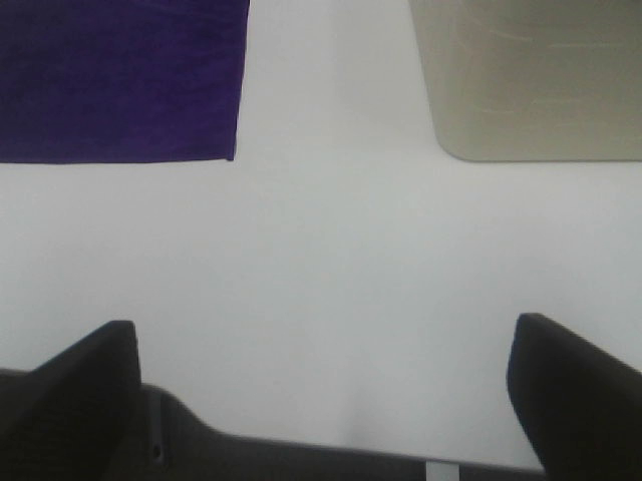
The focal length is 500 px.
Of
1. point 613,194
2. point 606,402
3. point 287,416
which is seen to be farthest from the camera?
point 613,194

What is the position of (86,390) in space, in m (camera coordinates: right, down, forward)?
(-0.044, 0.032, 0.096)

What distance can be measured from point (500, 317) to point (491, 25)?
0.19 meters

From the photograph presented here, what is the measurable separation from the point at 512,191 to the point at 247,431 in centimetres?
26.9

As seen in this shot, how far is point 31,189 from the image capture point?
40.2cm

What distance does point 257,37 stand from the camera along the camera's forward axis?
506 millimetres

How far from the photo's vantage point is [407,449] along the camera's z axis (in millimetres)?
305

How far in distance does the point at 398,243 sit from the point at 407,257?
13 mm

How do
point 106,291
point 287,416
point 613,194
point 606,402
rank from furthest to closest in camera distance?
point 613,194
point 106,291
point 287,416
point 606,402

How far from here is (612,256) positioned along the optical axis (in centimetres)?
37.6

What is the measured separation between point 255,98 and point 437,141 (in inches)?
6.63

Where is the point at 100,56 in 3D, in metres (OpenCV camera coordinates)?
(-0.209, -0.158, 0.481)

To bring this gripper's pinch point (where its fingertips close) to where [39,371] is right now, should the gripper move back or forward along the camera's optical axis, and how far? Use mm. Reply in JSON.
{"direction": "back", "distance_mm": 28}

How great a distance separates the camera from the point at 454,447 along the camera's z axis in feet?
1.00

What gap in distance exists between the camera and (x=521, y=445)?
306 mm

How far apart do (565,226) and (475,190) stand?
0.07 m

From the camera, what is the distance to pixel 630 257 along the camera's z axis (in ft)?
1.23

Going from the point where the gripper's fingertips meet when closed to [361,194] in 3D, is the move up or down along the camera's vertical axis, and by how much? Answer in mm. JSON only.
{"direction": "up", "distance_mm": 54}

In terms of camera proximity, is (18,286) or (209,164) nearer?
(18,286)

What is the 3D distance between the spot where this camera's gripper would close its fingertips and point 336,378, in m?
0.22

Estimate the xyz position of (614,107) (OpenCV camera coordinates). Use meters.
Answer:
(0.211, -0.083, 0.365)

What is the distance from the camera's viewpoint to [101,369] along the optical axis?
0.10 meters

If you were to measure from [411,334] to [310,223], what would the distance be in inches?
4.42

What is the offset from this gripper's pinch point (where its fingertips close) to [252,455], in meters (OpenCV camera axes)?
(-0.041, 0.108, 0.183)

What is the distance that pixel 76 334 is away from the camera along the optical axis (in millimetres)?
340

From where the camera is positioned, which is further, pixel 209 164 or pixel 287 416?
pixel 209 164

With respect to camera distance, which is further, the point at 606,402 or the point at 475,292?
the point at 475,292
